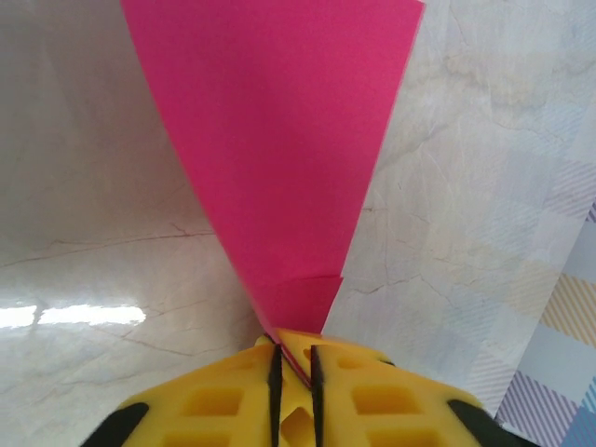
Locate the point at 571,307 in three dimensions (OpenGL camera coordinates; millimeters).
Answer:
(415, -124, -538)

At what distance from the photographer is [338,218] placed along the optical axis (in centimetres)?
15.8

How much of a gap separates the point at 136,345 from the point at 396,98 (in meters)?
0.15

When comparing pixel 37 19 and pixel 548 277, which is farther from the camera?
pixel 548 277

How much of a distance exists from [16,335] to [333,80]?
13.1 cm

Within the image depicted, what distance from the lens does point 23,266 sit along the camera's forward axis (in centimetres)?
9.6

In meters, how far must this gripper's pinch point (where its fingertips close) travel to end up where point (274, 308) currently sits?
0.04

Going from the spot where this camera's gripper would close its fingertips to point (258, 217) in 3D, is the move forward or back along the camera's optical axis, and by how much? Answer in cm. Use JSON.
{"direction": "forward", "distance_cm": 4.1}

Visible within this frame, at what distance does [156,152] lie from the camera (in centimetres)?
10.8

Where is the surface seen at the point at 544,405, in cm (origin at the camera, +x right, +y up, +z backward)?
(38.1, -27.4, -54.7)

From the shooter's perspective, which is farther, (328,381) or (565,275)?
(565,275)

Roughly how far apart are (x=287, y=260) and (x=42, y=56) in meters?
0.10

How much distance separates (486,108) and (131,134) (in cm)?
21.0

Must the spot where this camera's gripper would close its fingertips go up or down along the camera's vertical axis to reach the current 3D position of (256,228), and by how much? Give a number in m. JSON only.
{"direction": "up", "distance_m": 0.034}

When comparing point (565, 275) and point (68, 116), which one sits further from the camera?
point (565, 275)

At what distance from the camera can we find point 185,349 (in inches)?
5.47

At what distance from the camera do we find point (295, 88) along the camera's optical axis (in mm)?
128

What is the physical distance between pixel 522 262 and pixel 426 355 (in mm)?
170

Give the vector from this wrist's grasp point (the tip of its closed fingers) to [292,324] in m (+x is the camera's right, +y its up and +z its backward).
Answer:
(-0.001, -0.002, -0.043)

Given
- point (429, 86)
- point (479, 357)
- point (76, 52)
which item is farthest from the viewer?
point (479, 357)

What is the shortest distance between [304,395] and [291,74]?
105mm

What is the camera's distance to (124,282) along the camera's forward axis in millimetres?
115

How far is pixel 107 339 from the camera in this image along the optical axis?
0.12 meters

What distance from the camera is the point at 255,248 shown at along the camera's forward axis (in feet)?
0.44

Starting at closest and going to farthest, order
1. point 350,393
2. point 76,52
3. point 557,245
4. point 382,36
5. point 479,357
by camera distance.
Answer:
point 350,393
point 76,52
point 382,36
point 479,357
point 557,245

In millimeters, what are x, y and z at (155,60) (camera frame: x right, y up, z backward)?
(-37, 45, -99)

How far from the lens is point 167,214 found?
0.12 metres
